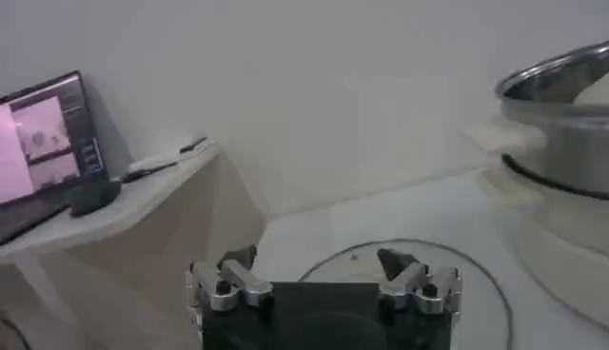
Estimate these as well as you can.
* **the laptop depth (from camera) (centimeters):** 70.7
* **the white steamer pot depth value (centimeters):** 29.2
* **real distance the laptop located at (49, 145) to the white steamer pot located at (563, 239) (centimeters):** 92.8
